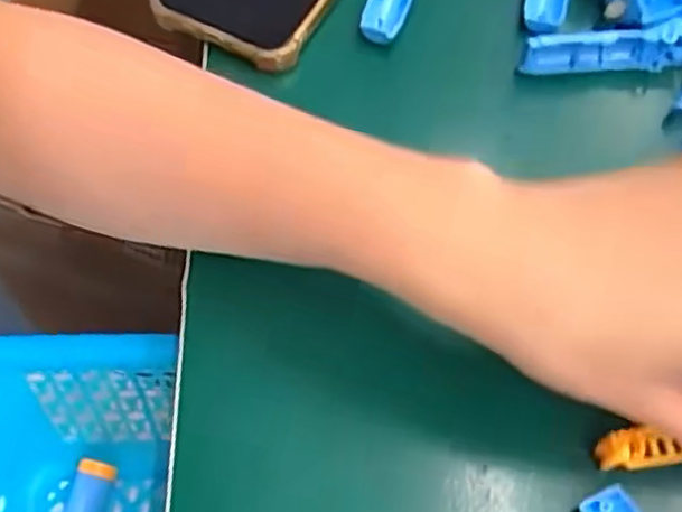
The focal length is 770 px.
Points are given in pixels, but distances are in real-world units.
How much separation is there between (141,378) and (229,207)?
116 millimetres

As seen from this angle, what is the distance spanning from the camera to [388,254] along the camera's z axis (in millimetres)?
234

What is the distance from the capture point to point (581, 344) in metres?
0.214

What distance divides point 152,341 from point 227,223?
0.086 metres

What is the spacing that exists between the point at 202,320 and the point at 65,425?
0.124 meters

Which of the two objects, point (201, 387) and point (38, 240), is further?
point (38, 240)

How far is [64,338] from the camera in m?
0.336

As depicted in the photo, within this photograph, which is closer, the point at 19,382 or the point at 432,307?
the point at 432,307

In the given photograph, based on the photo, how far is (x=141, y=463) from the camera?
384 mm

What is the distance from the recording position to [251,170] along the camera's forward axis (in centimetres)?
26.5

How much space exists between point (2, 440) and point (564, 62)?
0.317 metres

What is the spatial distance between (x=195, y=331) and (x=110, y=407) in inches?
3.61

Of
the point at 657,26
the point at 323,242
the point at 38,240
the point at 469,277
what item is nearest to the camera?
the point at 469,277

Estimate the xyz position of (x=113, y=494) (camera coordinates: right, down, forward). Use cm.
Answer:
(-11.6, 12.1, 38.0)

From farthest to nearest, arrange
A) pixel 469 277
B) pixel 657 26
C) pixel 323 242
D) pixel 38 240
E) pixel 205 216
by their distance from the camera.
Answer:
pixel 38 240 > pixel 657 26 > pixel 205 216 > pixel 323 242 > pixel 469 277

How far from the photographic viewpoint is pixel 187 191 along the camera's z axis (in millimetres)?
279

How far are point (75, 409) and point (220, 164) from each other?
0.550 ft

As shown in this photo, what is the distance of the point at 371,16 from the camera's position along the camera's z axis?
35.8 cm

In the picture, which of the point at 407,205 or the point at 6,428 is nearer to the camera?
the point at 407,205

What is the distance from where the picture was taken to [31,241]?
2.147 feet

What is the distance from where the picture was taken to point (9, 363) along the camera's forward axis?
33.8 cm

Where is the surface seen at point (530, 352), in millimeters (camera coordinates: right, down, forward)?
(55, 28, 223)

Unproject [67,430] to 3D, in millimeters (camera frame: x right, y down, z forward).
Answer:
(-138, 88, 378)
